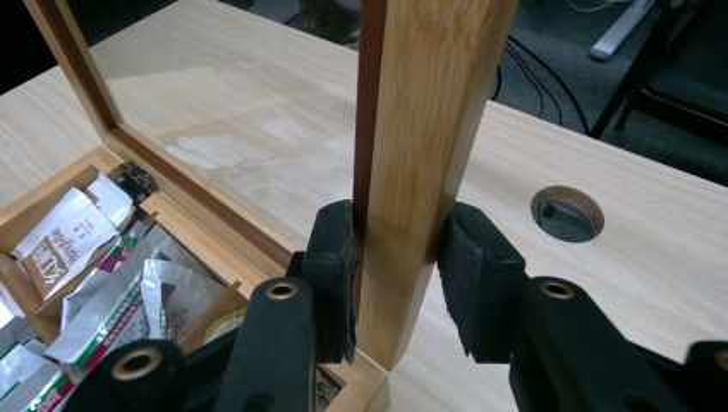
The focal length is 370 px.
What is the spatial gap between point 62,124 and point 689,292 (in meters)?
0.544

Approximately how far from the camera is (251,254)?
176 millimetres

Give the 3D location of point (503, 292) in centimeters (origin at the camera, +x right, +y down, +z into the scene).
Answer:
(2.8, 1.7, 7.4)

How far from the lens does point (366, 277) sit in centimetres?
10.9

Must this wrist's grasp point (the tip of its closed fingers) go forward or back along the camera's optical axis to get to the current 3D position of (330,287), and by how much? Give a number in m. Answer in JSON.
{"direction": "back", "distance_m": 0.039}

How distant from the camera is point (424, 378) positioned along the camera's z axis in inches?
8.46

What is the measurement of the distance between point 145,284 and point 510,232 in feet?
0.746

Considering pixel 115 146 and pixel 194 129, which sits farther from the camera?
pixel 194 129

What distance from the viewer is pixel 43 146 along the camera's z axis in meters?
0.356

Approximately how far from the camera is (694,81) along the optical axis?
650mm

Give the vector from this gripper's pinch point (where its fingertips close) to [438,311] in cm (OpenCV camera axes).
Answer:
(3.9, 6.1, 12.4)

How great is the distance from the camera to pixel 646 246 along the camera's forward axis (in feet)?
0.827

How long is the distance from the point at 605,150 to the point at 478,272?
29.5 cm

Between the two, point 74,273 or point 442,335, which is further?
point 442,335

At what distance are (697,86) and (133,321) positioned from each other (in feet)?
2.863

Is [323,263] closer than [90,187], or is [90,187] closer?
[323,263]

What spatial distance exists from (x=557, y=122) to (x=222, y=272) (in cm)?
126.2

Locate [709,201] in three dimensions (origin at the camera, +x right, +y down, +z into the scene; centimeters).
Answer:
(25.2, -0.3, 26.9)

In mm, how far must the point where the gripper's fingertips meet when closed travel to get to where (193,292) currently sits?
124

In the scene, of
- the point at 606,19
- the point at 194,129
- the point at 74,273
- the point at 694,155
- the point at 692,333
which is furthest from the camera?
the point at 606,19

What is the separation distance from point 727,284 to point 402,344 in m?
0.235

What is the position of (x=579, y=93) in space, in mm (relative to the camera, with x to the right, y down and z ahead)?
(734, -381, 1258)

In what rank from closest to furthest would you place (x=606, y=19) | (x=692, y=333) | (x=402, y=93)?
(x=402, y=93)
(x=692, y=333)
(x=606, y=19)

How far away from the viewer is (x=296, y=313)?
0.206 ft

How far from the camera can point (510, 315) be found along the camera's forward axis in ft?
0.246

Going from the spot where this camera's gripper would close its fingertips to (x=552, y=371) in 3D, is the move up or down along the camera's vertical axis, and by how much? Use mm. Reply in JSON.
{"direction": "down", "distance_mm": 18}

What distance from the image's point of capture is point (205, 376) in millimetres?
62
